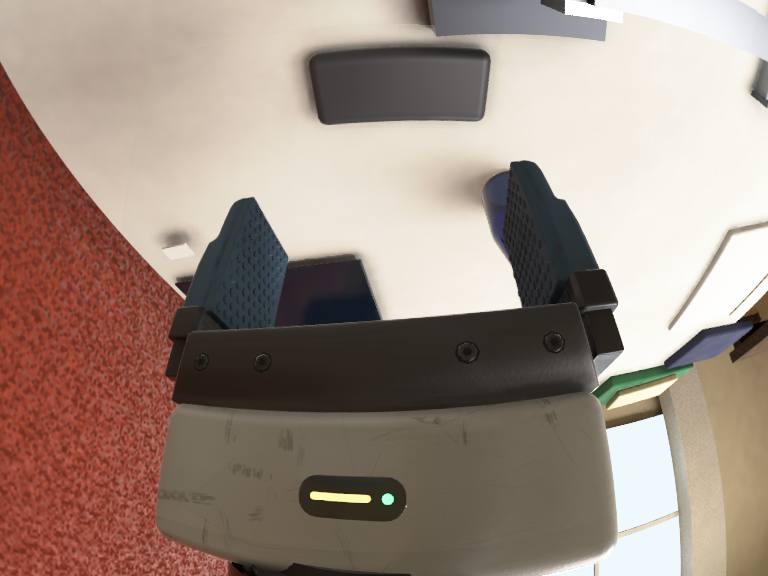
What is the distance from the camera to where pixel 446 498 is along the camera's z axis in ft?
0.155

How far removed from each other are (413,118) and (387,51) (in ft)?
0.185

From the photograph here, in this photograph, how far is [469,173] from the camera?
0.291 m

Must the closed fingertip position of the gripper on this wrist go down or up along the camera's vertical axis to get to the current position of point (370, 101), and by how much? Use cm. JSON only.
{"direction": "up", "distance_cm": 10.6}

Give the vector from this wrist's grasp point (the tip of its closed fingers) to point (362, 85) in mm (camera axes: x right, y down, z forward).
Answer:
(-15, -113, 80)

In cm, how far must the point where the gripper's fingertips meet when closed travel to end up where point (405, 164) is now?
17.8

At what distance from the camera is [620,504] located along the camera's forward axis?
1.636 metres

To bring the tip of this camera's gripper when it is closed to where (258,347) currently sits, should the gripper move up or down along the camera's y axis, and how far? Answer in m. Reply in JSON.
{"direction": "down", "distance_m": 0.043}

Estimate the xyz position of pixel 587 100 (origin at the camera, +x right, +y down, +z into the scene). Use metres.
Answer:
(0.170, -0.157, 0.215)

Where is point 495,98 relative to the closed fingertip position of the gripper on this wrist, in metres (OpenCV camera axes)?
(0.088, -0.120, 0.099)

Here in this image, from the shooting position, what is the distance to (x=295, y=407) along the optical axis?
0.203 feet

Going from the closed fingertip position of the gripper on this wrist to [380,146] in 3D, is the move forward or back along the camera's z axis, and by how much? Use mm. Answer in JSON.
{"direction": "forward", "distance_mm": 142}

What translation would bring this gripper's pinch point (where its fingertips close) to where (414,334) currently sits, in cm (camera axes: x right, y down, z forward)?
(0.6, 3.9, -6.1)

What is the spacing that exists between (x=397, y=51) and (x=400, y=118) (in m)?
0.053

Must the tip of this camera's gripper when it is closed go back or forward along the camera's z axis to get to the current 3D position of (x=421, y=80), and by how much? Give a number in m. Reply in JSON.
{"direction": "forward", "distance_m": 0.076}

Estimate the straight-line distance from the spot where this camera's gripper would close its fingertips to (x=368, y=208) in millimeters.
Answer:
208

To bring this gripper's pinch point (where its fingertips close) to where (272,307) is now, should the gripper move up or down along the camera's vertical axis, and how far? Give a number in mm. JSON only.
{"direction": "down", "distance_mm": 37}

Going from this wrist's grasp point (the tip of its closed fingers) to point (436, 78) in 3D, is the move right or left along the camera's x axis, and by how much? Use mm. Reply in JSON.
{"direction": "right", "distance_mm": 37}

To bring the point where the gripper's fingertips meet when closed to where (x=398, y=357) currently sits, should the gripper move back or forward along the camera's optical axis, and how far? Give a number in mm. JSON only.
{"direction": "back", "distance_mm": 63}

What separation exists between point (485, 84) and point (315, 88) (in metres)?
0.122
